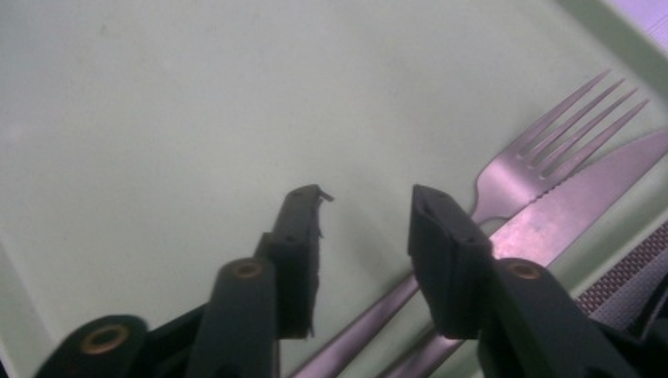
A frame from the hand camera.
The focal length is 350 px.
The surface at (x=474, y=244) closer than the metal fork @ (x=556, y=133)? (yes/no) yes
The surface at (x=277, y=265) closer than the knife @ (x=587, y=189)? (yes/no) yes
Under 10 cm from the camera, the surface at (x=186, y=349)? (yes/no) yes
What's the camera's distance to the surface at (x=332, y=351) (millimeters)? 129 mm
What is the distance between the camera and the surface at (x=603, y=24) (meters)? 0.146 m
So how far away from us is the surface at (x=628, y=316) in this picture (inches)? 5.0 in
